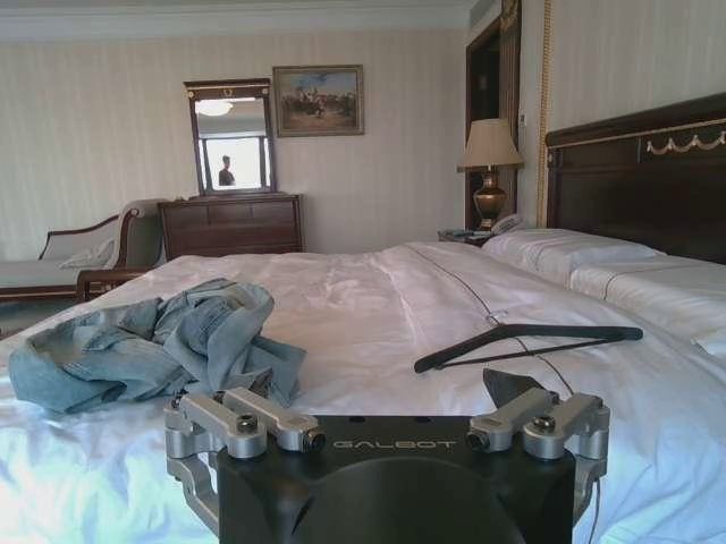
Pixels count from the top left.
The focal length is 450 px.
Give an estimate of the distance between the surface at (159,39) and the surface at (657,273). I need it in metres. Close to 4.265 m.
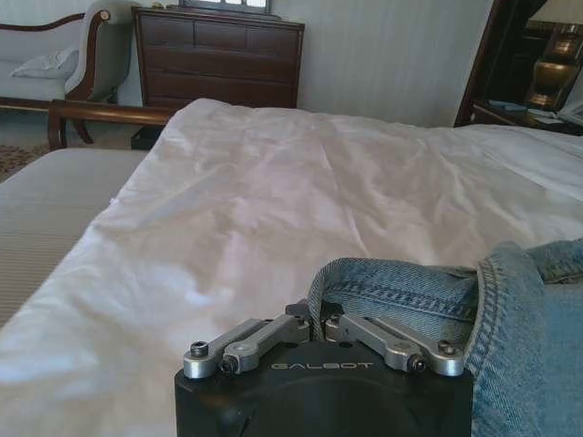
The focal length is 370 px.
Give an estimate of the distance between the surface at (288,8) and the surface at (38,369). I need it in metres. Close to 3.254 m.
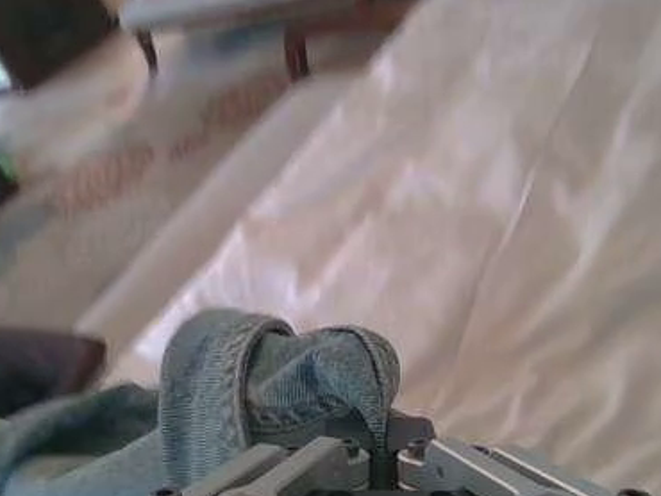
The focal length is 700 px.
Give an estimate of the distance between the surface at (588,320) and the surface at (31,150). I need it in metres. Close to 3.799 m.
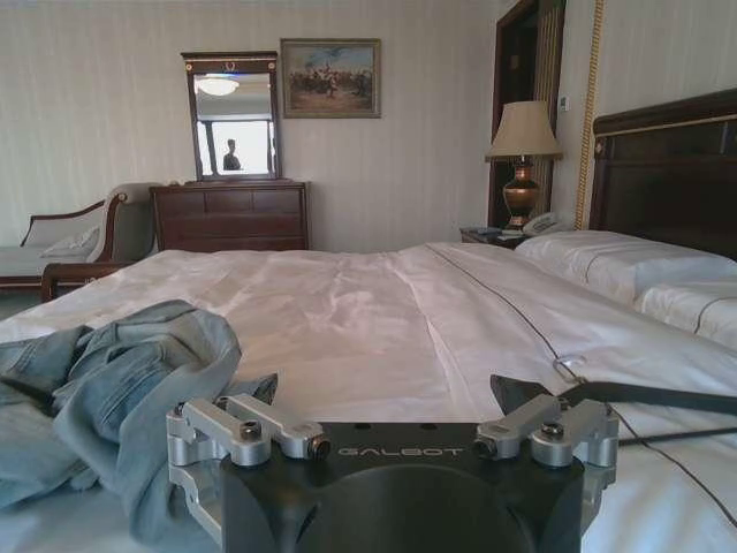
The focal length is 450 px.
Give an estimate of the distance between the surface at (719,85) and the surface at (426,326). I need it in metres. Close to 1.458 m.
